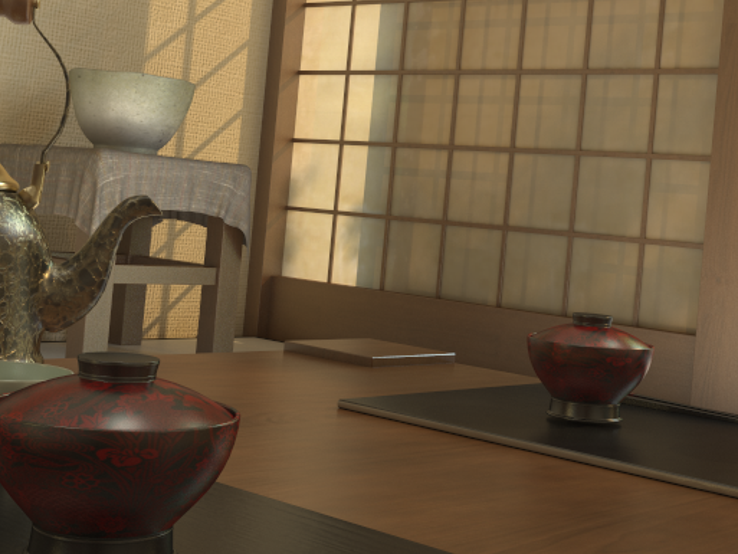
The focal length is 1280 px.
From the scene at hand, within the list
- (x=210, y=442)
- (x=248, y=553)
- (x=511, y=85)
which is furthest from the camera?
(x=511, y=85)

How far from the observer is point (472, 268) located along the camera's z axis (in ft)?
13.5

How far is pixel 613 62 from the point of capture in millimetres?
3764

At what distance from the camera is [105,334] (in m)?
3.53

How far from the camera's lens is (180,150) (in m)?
4.46

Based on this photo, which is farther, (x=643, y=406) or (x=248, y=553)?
(x=643, y=406)

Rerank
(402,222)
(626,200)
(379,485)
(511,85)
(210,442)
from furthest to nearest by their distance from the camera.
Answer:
(402,222) > (511,85) > (626,200) > (379,485) > (210,442)

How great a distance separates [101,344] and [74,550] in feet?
10.1

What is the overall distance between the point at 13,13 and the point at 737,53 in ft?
9.21

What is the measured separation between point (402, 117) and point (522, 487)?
12.0ft

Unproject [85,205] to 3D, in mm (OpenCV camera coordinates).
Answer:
(-746, -193, 3462)

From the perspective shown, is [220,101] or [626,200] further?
[220,101]

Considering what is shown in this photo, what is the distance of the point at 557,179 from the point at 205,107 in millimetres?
1337

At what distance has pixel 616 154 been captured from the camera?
3.74 metres

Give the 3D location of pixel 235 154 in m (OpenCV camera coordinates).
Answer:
(-0.48, -0.44, 4.63)

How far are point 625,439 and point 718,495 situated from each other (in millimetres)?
145

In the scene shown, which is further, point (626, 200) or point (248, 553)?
point (626, 200)

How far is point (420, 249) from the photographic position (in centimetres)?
428

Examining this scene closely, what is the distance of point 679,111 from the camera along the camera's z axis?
3.61 m

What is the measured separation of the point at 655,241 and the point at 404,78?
1.15m

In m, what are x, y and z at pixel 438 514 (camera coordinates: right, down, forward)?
(0.04, 0.13, 0.68)

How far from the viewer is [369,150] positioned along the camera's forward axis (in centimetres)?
446

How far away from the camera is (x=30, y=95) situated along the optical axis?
403cm
